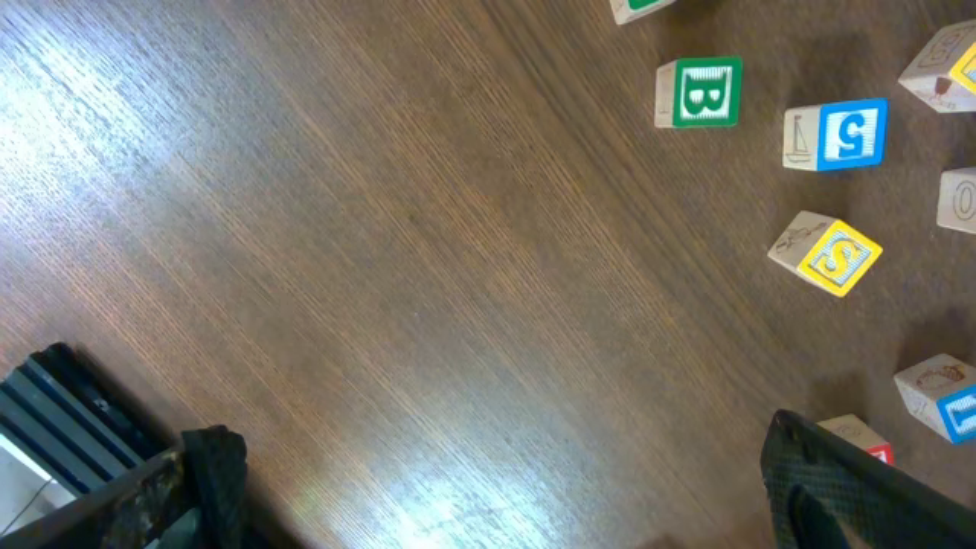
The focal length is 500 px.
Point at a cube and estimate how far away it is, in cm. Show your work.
Position in the image: (937, 383)
Edge pixels: (935, 357), (935, 430)
Apparent span = 430 − 357 = 73 px
Physical span ≈ 4.1 cm
Depth = focal length × physical span ÷ apparent span = 500 × 4.1 ÷ 73 = 28.1 cm
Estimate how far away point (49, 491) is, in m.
0.326
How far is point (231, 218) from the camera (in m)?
0.285
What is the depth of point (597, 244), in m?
0.279
